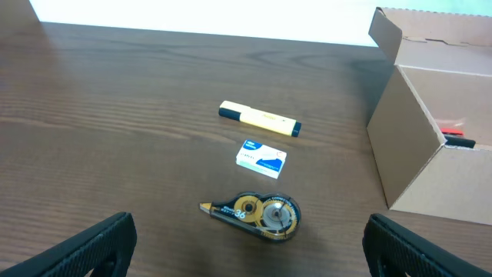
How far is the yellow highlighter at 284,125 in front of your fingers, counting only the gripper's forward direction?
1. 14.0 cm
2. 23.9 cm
2
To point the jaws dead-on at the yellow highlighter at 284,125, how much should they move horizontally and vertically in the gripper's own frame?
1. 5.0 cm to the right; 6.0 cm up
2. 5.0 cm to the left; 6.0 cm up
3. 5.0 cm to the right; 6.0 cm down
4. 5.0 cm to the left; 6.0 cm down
3
